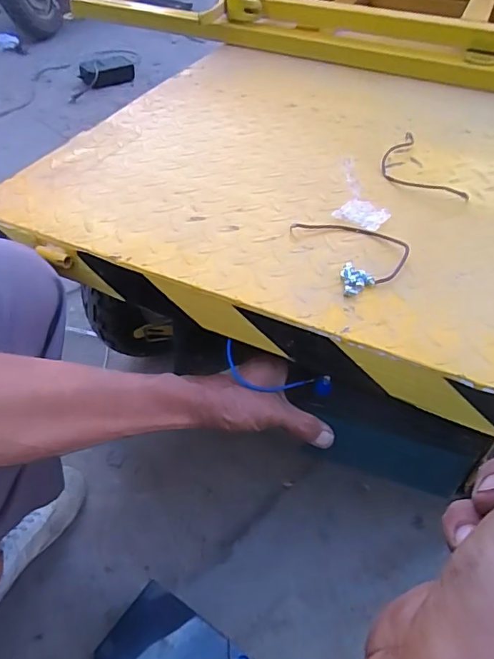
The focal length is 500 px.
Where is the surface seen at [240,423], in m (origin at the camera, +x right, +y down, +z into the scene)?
(-0.006, 0.086, 0.455)

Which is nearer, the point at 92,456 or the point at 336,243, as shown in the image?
the point at 336,243

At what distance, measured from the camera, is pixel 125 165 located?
0.587 m

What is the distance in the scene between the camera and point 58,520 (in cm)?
69.5

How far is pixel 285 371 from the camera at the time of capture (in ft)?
1.529

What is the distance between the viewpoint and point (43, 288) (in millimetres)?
1262

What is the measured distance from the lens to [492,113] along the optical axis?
0.683m

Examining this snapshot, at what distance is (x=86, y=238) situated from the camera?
0.488 metres

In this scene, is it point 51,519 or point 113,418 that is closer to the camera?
point 113,418

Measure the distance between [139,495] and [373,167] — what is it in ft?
1.893

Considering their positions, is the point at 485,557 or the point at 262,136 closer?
the point at 485,557

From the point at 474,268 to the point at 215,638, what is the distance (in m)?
0.470

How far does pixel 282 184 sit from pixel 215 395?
26.0cm

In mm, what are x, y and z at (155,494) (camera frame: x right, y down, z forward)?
(-143, 256, 776)

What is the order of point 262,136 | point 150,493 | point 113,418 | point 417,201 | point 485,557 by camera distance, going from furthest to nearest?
1. point 150,493
2. point 262,136
3. point 417,201
4. point 113,418
5. point 485,557

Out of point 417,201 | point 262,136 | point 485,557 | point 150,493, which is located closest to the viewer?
point 485,557

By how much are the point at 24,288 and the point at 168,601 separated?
92.3cm

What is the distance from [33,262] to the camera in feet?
4.018

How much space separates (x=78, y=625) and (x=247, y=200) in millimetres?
574

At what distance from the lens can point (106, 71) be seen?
1655 millimetres

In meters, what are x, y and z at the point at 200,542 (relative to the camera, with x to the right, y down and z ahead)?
(-0.067, 0.307, 0.717)

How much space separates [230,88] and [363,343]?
520mm

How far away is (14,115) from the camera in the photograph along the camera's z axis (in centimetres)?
147.0
